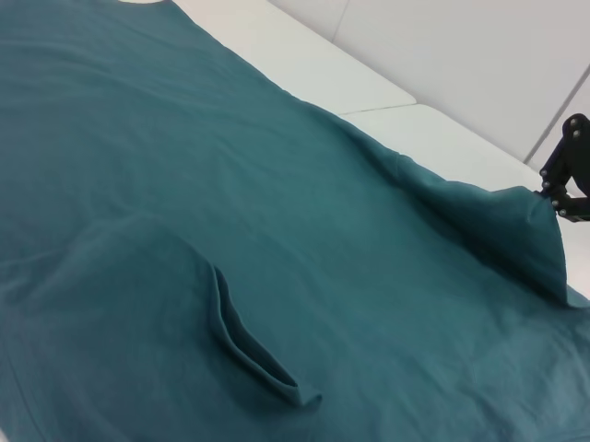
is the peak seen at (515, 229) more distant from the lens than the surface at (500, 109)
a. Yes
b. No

b

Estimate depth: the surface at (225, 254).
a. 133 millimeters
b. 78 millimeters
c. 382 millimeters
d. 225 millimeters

c

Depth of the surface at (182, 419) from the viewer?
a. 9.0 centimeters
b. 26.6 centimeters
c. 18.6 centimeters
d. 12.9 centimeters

b

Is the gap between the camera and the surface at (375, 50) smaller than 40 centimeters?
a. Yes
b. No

b

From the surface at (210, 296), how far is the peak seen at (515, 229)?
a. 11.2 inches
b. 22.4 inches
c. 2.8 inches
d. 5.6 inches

a

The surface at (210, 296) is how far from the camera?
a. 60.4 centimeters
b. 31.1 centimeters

b

